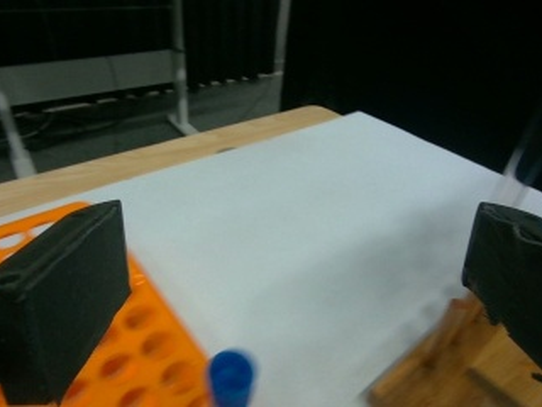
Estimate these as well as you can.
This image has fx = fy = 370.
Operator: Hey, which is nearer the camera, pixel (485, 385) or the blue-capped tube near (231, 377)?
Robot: The blue-capped tube near (231, 377).
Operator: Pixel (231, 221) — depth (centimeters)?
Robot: 36.2 centimeters.
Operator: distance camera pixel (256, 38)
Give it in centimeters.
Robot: 248.2 centimeters.
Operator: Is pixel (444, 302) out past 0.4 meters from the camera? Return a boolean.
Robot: False
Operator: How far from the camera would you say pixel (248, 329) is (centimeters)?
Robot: 26.4 centimeters.
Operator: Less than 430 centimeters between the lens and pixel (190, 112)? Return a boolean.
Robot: True
